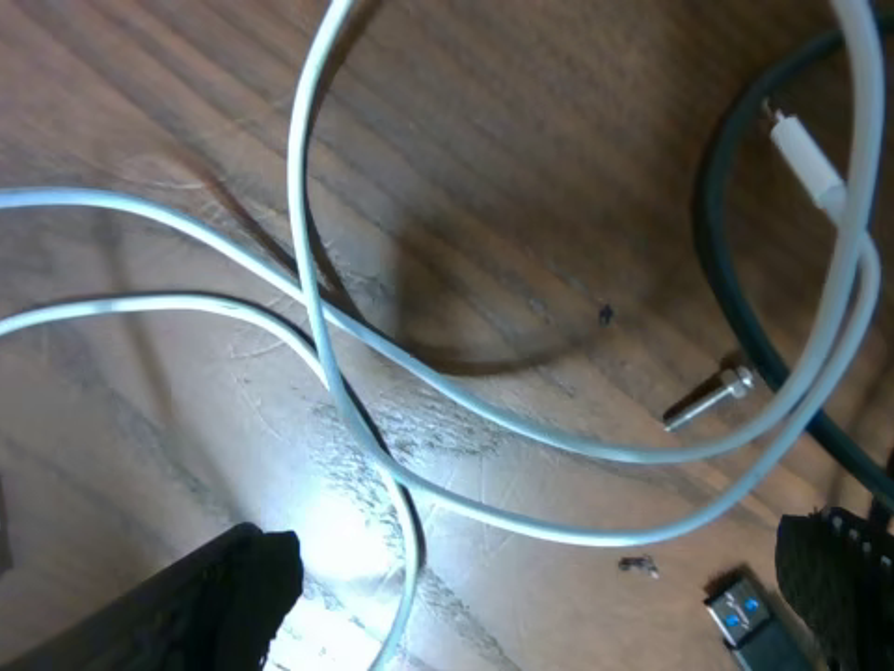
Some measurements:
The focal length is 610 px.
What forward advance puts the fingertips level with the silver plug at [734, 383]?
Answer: Approx. 1.9 in.
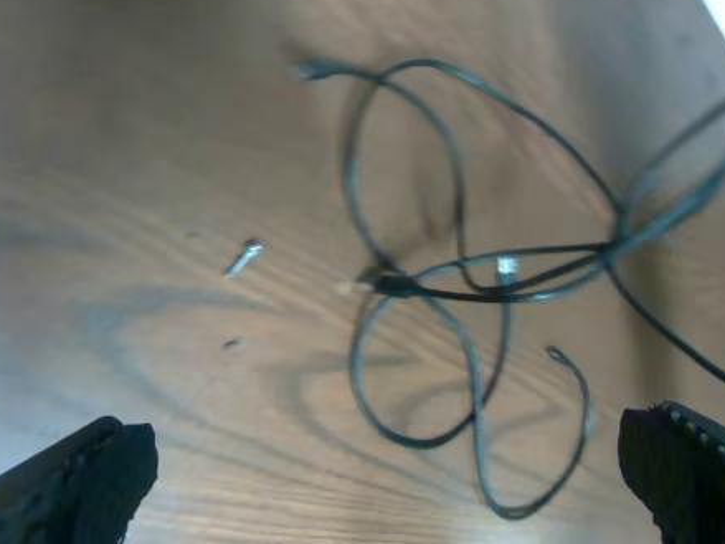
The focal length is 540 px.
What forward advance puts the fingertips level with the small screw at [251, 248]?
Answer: Approx. 7.9 in.
